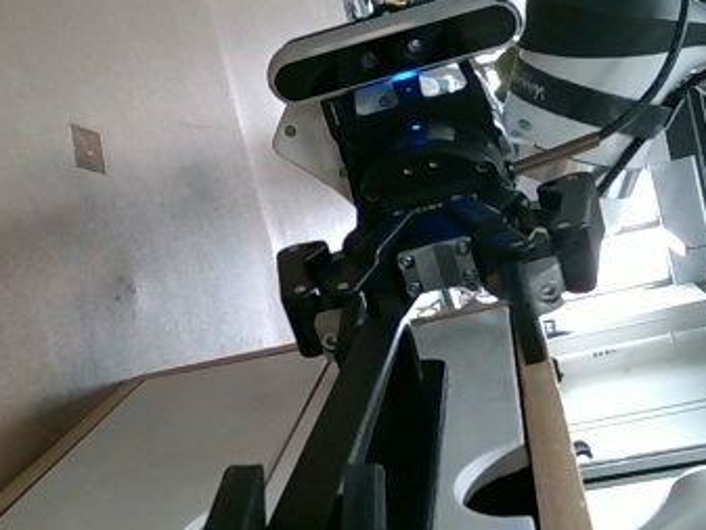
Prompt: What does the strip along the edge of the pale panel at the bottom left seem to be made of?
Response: It seems to be made of wood or a wood-like material.

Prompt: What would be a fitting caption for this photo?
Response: A black robotic gripper with a camera mounted on it, seen close up in a room.

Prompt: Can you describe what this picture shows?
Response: It shows a black mechanical gripper on a white robot arm with a silver-and-black camera bar and small blue lights, with pale panels edged in brown below it, a plain wall on the left and a bright area on the right.

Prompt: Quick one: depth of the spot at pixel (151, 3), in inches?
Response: 21.9

